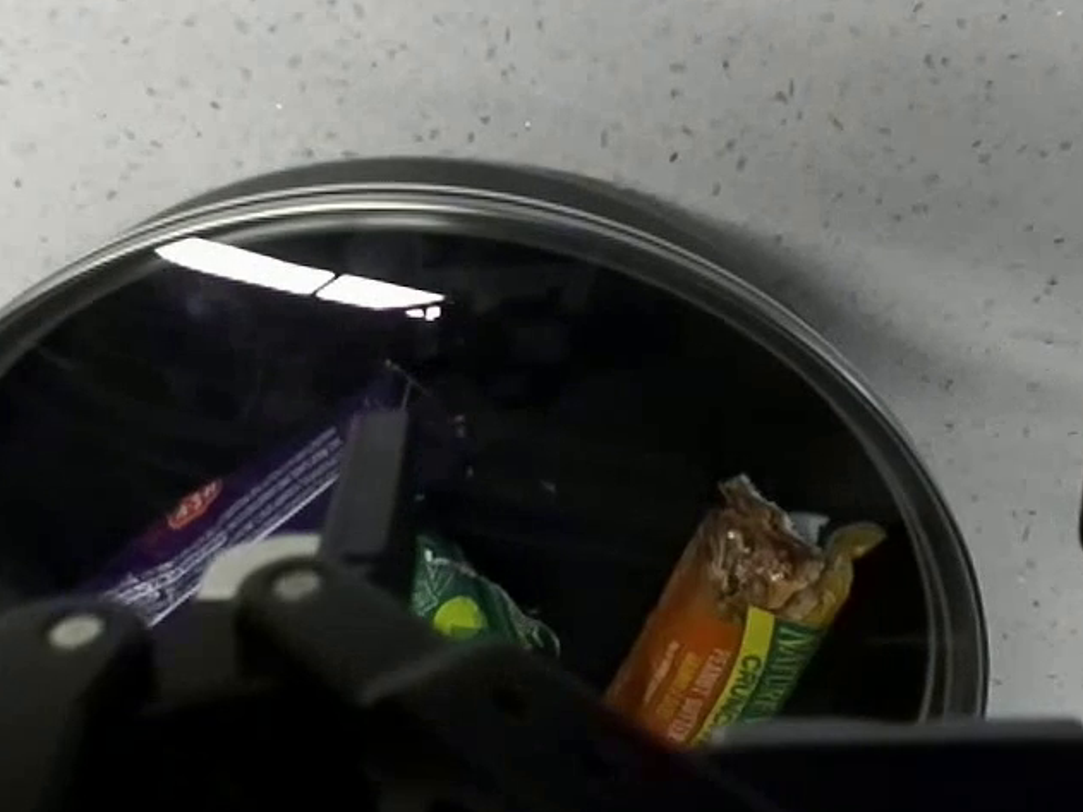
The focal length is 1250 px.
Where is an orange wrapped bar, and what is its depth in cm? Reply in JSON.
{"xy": [721, 637], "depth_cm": 33.3}
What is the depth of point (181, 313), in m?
0.31
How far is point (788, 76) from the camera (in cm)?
30.2
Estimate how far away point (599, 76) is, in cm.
30.3
